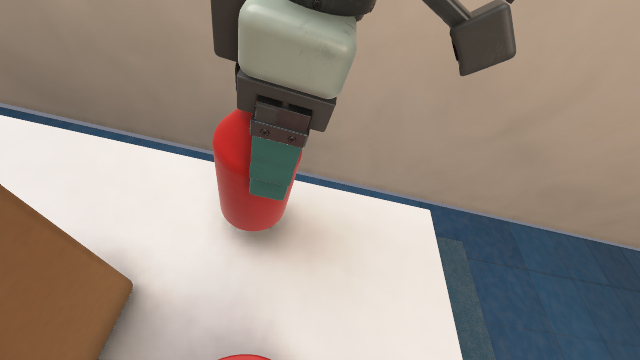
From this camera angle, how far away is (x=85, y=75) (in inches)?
38.00

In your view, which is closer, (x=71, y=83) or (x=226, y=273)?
(x=226, y=273)

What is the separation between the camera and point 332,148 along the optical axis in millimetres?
1178

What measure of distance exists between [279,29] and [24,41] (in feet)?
4.467

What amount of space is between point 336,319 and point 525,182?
1434 mm

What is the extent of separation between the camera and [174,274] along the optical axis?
264 mm

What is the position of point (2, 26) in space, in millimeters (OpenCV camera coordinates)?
(-1077, -521, 838)

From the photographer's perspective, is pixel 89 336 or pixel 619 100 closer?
pixel 89 336

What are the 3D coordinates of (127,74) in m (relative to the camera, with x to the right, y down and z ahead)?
(-0.738, -0.405, 0.947)

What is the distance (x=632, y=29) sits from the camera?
2.309 feet

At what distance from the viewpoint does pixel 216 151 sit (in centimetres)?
19.3

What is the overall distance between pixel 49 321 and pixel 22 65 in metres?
1.374

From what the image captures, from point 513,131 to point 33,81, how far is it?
1975 mm

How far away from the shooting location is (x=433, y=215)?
1402 mm

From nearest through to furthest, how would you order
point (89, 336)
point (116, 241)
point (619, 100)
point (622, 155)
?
point (89, 336)
point (116, 241)
point (619, 100)
point (622, 155)

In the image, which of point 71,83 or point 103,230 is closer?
point 103,230

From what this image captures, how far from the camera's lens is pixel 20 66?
3.136 ft

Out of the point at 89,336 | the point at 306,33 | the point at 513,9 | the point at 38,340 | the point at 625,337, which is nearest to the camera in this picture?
the point at 306,33

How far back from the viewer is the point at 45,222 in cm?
13.3

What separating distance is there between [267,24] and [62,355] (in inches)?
9.69

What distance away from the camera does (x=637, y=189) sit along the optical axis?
4.066 ft

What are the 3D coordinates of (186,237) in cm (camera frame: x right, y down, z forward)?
(-15.6, 6.7, 28.9)

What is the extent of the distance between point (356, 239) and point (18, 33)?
1341mm
